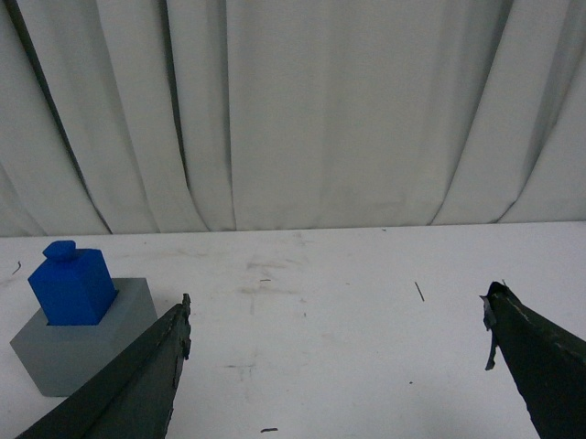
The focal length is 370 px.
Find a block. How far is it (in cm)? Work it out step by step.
Pixel: (71, 285)
Edge pixels: (55, 241), (87, 325)
Size in the image = √((87 - 55)² + (325 - 241)²) = 90 px
Physical size ≈ 8.2 cm
Distance = focal length × physical size / size in the image = 370 × 8.2 / 90 = 33.7 cm
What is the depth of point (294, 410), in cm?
34.5
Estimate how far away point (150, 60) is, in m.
0.44
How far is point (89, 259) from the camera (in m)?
0.33
